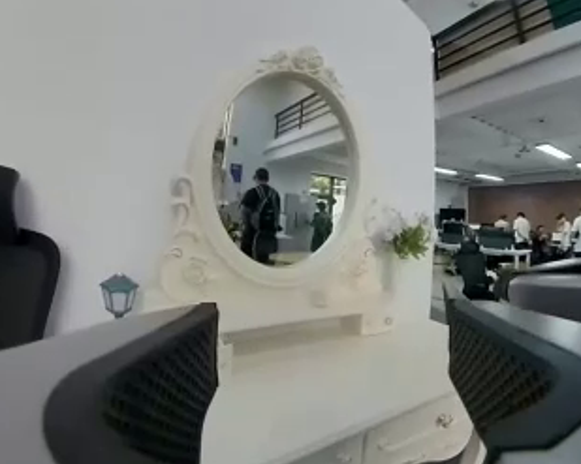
Q: Can you see the table?
A: yes
Q: Would you say the point at (565,38) sits under 600 mm away from the camera?
A: no
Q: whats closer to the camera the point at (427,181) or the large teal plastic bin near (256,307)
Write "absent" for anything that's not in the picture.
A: absent
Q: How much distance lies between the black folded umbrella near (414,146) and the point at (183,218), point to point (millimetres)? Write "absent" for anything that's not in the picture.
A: absent
